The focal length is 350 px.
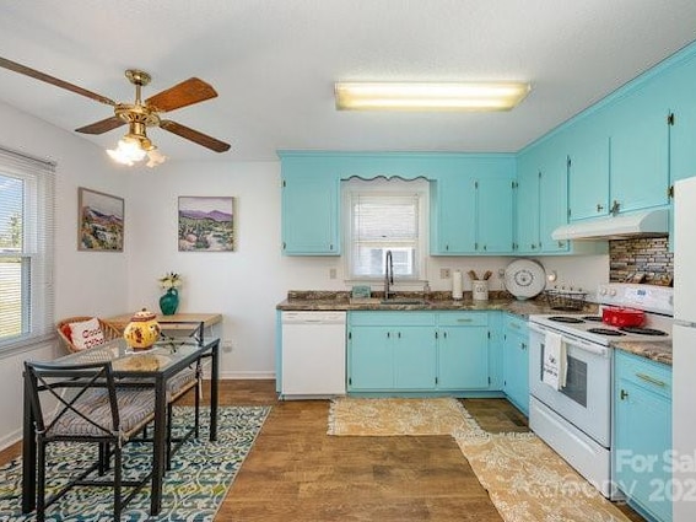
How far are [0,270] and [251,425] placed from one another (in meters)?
2.18

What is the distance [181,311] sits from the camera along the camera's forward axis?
13.0ft

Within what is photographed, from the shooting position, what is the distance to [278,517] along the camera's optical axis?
6.05ft

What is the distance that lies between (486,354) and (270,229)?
263cm

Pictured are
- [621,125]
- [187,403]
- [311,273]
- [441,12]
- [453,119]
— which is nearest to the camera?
[441,12]

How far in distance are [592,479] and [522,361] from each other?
1014mm

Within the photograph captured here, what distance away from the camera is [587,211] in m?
2.62

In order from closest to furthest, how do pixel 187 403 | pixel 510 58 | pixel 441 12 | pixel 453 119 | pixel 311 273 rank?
pixel 441 12 → pixel 510 58 → pixel 453 119 → pixel 187 403 → pixel 311 273

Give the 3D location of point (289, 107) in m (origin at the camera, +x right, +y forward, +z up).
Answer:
(-0.43, 2.56, 1.13)

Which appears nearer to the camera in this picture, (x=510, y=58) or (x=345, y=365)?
(x=510, y=58)

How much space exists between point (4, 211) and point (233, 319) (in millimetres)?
2129

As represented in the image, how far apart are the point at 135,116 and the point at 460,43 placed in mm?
1774

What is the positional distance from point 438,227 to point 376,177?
841mm

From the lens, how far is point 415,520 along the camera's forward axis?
1.83 metres

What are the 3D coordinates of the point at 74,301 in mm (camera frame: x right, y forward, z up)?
(-2467, 3158, -365)

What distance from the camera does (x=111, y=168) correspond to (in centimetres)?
365

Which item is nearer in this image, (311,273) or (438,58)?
(438,58)

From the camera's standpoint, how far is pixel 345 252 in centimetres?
394

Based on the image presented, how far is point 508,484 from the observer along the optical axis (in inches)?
82.3

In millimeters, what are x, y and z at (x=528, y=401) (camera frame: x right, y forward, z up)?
(1502, 2894, -1164)

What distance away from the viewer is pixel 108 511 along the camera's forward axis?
1880mm

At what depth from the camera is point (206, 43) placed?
1823 mm

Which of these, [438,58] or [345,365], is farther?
[345,365]
